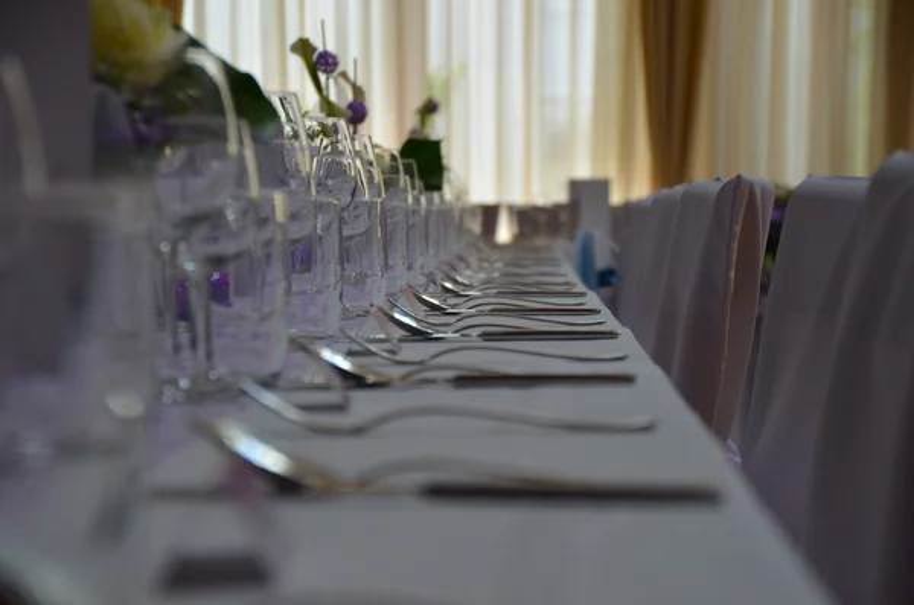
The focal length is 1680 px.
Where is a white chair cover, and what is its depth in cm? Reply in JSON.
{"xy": [791, 332], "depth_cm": 127.1}
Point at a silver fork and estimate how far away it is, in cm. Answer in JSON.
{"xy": [434, 412], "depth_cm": 89.1}
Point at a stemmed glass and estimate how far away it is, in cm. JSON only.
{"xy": [220, 253], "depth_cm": 92.3}
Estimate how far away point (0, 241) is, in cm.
73.8
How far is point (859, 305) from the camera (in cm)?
105.5
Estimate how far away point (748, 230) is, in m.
1.536
